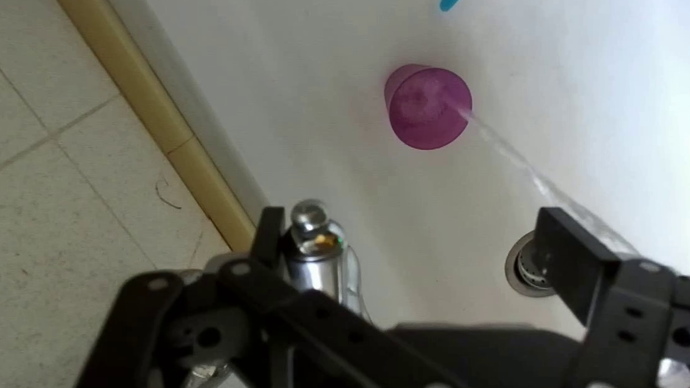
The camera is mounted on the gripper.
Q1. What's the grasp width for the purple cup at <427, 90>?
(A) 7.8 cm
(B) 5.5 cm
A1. (A) 7.8 cm

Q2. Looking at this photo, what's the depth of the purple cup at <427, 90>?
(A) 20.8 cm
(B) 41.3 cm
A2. (B) 41.3 cm

